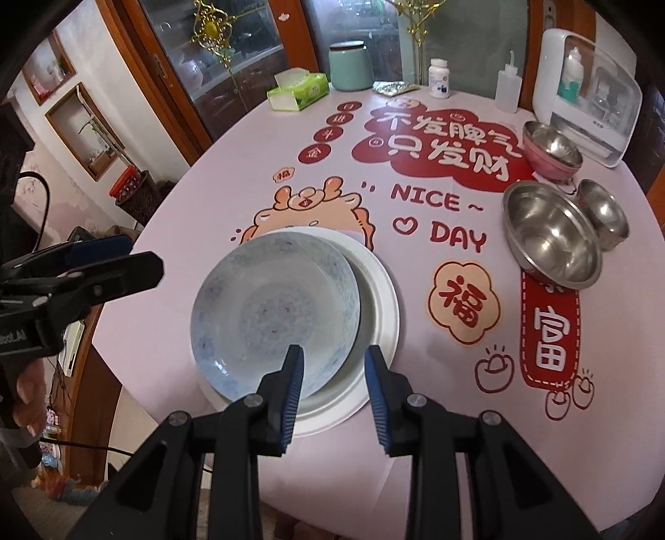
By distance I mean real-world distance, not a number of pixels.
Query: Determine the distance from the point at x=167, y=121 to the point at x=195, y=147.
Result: 230 millimetres
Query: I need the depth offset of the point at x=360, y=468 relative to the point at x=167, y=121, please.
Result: -659 millimetres
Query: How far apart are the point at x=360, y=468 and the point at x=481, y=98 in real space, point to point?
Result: 786 millimetres
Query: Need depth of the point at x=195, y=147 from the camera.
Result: 1031 millimetres
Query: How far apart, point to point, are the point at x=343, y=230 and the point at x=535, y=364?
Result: 268 millimetres
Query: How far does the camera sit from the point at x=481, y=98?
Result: 439 millimetres
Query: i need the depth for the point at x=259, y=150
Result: 436 millimetres
